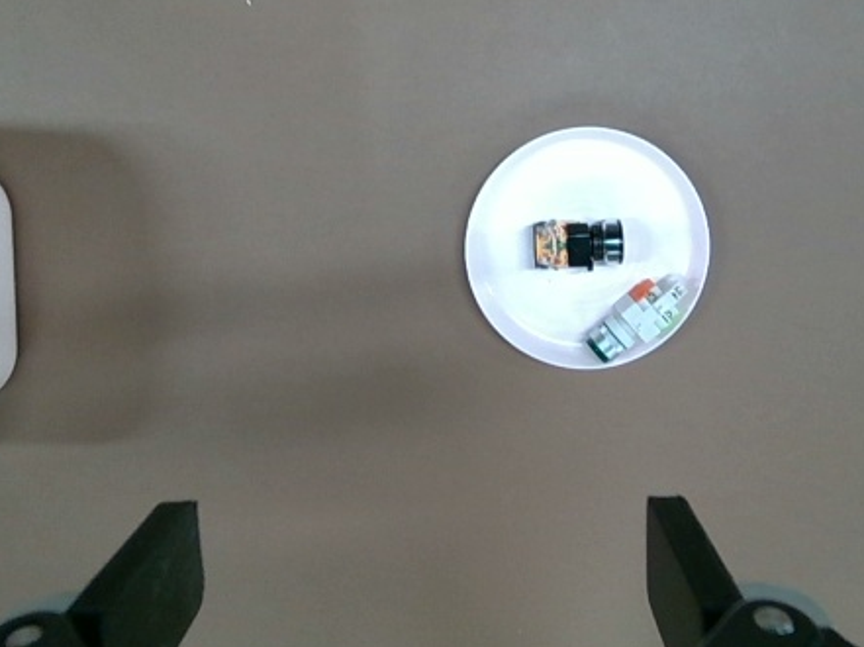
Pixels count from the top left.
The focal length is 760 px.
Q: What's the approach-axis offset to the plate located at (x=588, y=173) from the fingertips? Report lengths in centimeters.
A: 42.9 cm
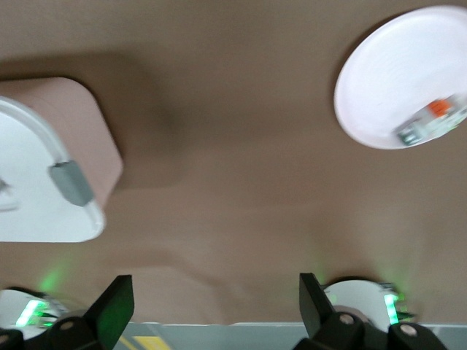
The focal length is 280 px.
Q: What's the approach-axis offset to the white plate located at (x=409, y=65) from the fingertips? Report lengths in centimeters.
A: 21.9 cm
